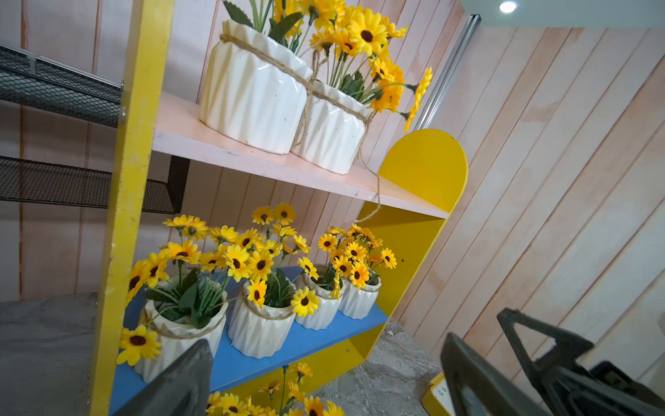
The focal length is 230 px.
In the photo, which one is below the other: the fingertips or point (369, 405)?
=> point (369, 405)
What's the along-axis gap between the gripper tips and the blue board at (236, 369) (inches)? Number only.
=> 4.9
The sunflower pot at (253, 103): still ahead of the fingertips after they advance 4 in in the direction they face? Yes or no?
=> yes
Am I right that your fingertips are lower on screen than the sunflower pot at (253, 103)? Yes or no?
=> yes
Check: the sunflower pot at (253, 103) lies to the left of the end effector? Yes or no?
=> yes
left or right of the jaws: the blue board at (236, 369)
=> left
